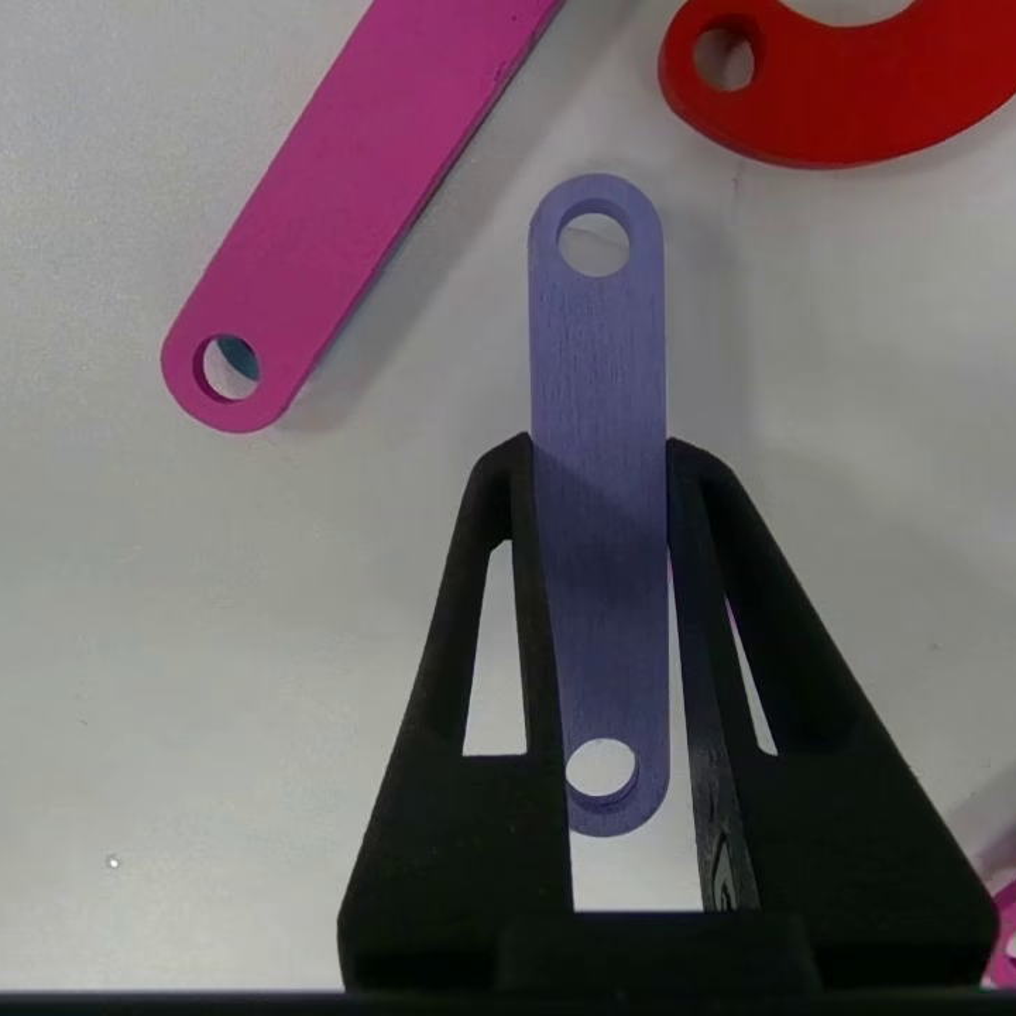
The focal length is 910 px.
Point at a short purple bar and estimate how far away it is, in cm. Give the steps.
Pixel: (599, 424)
Edge pixels: (595, 174), (603, 835)
Apparent size = sqrt((603 - 595)^2 + (835 - 174)^2) = 661 px
Actual size ≈ 8.7 cm
Depth = focal length * actual size / apparent size = 910 * 8.7 / 661 = 12.0 cm
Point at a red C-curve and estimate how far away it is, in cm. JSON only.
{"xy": [878, 85], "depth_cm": 12.5}
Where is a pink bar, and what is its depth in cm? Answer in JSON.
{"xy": [356, 196], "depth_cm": 12.6}
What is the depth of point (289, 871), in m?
0.16
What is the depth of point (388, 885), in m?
0.07
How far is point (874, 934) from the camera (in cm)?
6.5
